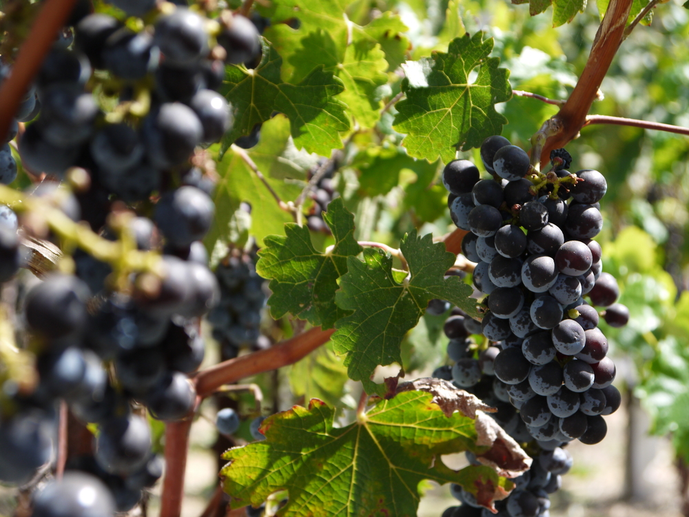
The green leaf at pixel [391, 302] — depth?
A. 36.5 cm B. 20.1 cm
A
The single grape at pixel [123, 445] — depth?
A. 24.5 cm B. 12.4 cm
A
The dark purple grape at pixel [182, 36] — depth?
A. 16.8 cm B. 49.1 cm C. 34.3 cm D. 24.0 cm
D
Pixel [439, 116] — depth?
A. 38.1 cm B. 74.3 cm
A
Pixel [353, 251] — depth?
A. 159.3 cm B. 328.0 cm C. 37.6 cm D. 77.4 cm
C
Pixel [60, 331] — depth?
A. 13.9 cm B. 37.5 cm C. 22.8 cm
C
